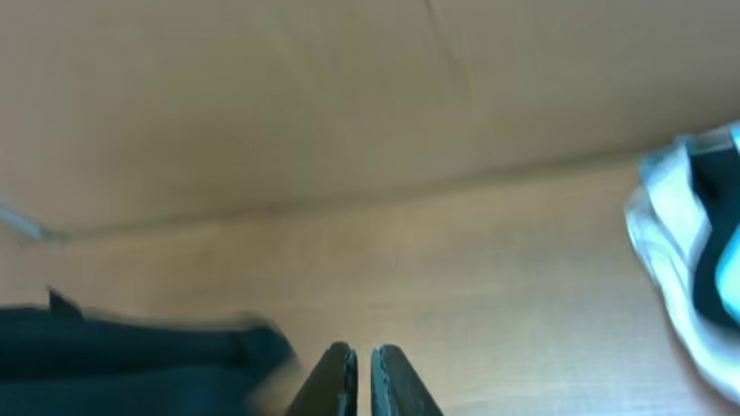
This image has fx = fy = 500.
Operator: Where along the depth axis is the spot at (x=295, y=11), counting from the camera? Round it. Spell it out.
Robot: forty-three centimetres
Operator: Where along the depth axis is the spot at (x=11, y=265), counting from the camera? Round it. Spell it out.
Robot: ninety-six centimetres
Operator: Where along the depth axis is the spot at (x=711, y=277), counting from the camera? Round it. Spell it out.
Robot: thirty-six centimetres
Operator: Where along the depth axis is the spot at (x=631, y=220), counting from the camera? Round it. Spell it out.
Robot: fifty centimetres
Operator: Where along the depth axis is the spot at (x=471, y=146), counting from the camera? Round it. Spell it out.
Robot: fifty-seven centimetres
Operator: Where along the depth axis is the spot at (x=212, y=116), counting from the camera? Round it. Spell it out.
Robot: fifty-six centimetres
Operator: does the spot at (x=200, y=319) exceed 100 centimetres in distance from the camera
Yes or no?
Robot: no
